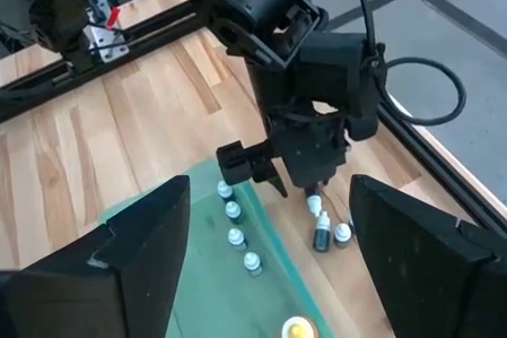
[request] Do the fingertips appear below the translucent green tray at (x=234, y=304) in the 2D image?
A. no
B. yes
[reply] A
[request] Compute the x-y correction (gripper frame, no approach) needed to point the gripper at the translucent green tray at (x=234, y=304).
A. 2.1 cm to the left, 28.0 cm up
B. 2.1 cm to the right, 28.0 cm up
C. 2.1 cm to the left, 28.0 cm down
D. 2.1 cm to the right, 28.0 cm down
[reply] C
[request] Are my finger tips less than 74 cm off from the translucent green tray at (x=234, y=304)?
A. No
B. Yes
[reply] B
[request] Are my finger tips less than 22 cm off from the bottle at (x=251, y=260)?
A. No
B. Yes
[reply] A
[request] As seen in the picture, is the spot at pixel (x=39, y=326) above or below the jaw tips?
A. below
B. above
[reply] A
